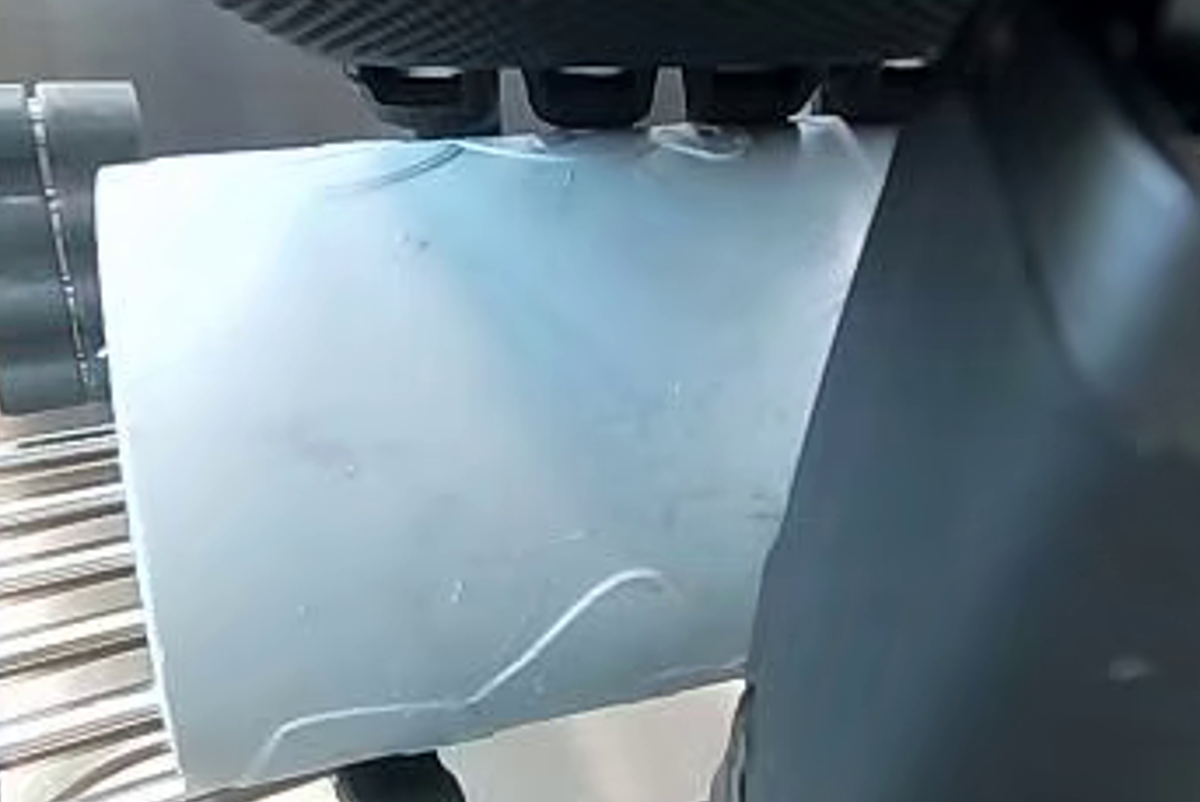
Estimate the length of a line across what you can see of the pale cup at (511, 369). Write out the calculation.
Actual size ~ 5.2 cm
Opposite edges: (490, 140), (544, 719)
Size in pixels = sqrt((544 - 490)**2 + (719 - 140)**2) = 582 px
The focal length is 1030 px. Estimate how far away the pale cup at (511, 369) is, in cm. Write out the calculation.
Depth = focal length * actual size / size in pixels = 1030 * 5.2 / 582 = 9.2 cm
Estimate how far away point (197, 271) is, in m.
0.084
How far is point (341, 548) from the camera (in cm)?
8.5
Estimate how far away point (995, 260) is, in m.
0.051
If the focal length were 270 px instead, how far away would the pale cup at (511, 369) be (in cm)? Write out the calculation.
Depth = focal length * actual size / size in pixels = 270 * 5.2 / 582 = 2.4 cm
